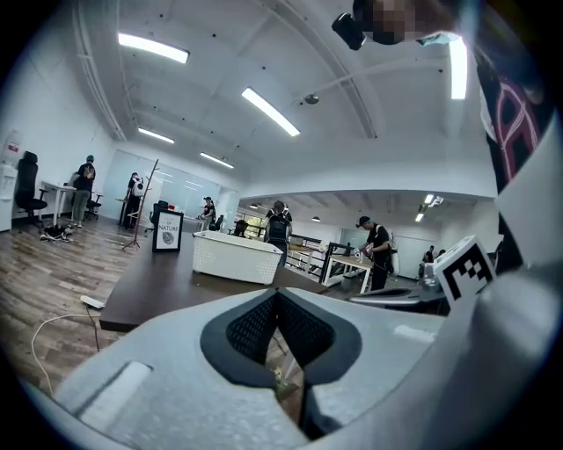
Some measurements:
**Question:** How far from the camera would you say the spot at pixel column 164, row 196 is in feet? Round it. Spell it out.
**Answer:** Twelve feet.

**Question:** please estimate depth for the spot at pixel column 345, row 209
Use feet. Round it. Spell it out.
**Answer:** Fifteen feet.

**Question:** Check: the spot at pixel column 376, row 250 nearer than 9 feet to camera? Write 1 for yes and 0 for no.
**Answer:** 1

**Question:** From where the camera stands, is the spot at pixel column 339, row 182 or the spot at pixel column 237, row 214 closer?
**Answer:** The spot at pixel column 339, row 182.

